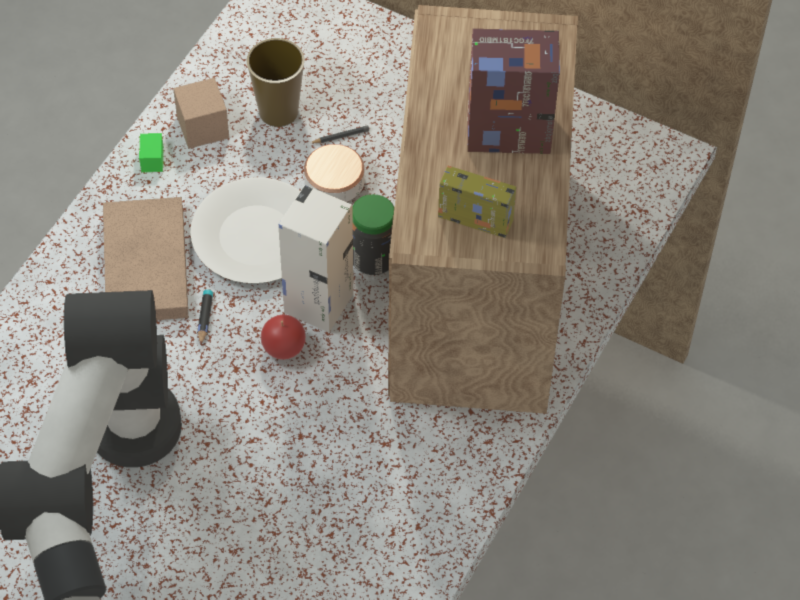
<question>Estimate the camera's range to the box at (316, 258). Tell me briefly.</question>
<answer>The box at (316, 258) sits 2.67 m from the camera.</answer>
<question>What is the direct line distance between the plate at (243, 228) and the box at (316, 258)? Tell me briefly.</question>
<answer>Straight-line distance, the plate at (243, 228) to the box at (316, 258): 0.25 m.</answer>
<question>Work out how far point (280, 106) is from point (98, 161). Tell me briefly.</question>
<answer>The estimated distance from point (98, 161) to point (280, 106) is 0.93 m.</answer>
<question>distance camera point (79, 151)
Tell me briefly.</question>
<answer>In this image, the depth of point (79, 151) is roughly 3.81 m.</answer>
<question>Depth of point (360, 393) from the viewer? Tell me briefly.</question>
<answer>Point (360, 393) has a depth from the camera of 2.75 m.</answer>
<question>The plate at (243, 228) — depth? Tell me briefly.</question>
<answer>The z-distance from the camera to the plate at (243, 228) is 2.89 m.</answer>
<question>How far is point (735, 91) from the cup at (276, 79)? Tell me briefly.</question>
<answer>The distance from point (735, 91) to the cup at (276, 79) is 0.66 m.</answer>
